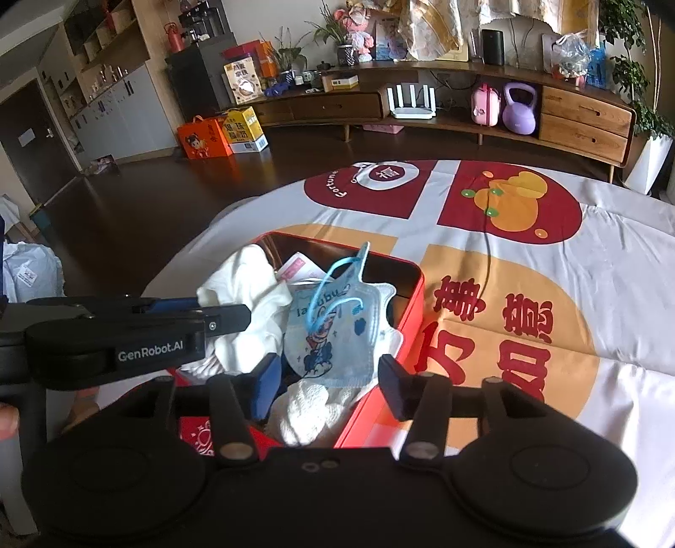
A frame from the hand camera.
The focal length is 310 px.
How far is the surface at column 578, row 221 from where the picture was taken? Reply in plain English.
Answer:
The distance from the camera to the surface at column 578, row 221 is 0.34 meters.
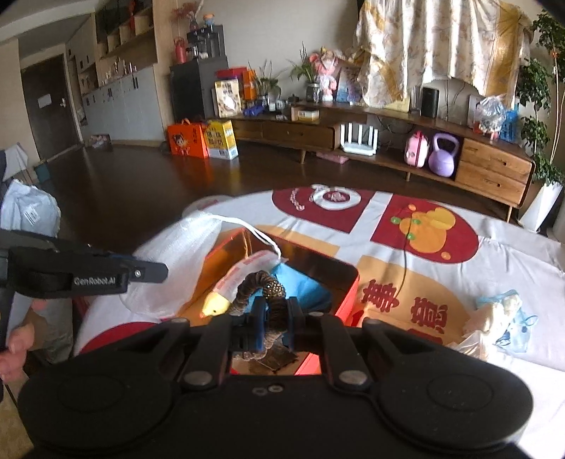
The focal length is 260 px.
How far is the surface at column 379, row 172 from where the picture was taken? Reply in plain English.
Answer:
The distance from the camera to the surface at column 379, row 172 is 1.74 meters.
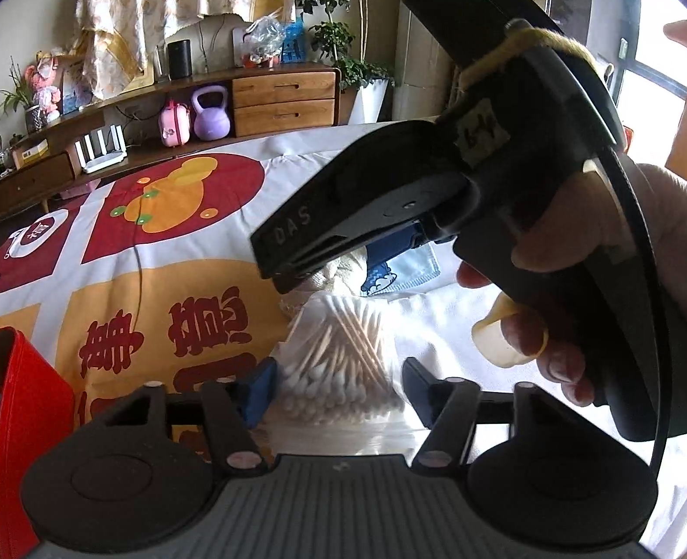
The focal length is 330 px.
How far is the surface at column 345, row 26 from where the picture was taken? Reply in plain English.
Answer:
The distance from the camera to the surface at column 345, row 26 is 1.32 meters.
